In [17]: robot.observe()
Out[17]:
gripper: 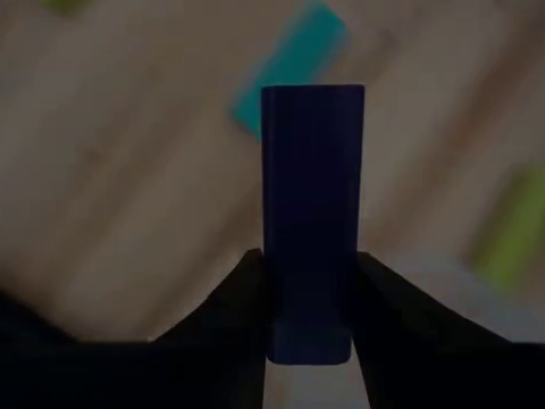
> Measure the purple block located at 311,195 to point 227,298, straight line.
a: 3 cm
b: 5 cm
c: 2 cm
a
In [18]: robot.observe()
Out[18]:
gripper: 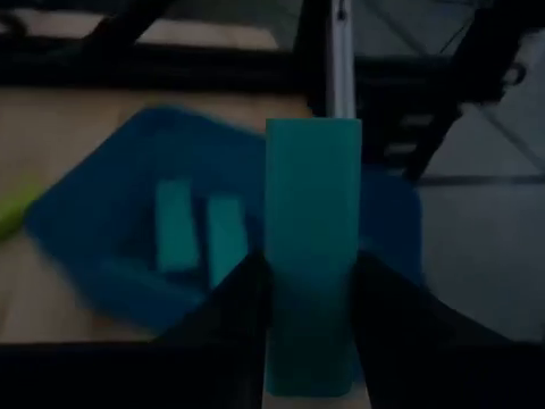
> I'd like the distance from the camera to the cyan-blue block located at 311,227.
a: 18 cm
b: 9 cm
b
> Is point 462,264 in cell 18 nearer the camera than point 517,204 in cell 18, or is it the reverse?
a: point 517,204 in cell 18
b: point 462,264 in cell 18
b
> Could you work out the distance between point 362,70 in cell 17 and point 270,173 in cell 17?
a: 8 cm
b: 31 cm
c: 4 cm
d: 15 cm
d
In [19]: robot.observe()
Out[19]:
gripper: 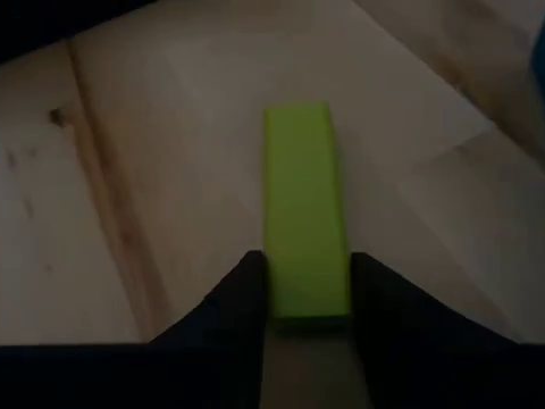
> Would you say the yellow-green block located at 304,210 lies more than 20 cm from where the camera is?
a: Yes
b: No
b
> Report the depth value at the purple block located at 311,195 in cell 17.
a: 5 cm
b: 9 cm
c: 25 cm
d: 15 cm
b
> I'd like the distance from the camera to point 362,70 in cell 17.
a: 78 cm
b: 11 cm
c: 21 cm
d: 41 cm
c
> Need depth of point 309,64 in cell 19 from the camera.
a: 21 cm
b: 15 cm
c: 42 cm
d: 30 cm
b
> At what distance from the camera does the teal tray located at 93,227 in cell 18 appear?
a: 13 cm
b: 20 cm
b
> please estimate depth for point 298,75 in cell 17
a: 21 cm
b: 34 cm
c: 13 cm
a
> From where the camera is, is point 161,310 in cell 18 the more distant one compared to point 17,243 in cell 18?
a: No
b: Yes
a
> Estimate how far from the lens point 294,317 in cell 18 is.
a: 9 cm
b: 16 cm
a
